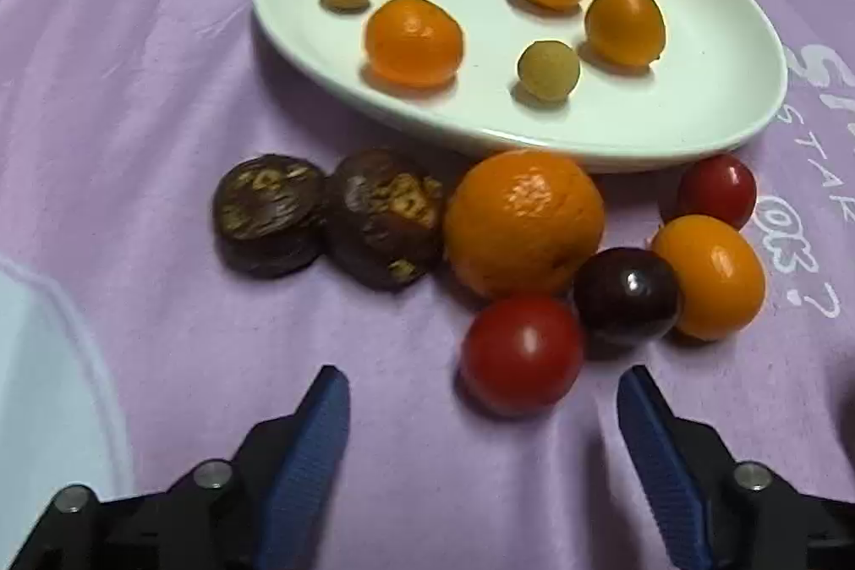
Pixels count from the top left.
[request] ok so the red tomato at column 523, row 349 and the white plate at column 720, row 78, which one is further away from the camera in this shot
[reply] The white plate lies farther out.
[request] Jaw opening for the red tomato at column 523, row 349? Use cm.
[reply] About 3.1 centimeters across.
